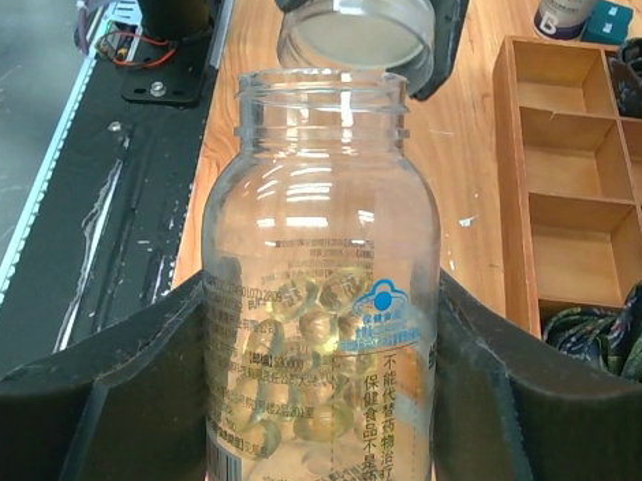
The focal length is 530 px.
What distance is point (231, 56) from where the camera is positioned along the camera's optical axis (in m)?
0.51

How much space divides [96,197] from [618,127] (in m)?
0.42

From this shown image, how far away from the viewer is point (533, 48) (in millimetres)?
463

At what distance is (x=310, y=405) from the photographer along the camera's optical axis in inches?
3.87

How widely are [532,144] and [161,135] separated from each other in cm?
32.4

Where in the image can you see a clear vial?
(318, 332)

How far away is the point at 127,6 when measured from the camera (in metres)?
0.55

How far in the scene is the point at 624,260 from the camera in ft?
1.27

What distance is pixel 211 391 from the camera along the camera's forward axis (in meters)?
0.11

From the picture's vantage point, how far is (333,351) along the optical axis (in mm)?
98

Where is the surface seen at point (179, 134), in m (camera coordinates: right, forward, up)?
(-0.123, 0.467, 0.093)

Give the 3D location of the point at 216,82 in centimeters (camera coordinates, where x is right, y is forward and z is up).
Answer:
(-9.8, 49.8, 14.9)

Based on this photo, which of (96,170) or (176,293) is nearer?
(176,293)

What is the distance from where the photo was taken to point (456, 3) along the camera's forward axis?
0.14 meters

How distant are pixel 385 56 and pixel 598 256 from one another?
0.35m

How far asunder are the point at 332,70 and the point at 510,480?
2.85 inches

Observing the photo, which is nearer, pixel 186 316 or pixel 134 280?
pixel 186 316

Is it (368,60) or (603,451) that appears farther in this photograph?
(368,60)
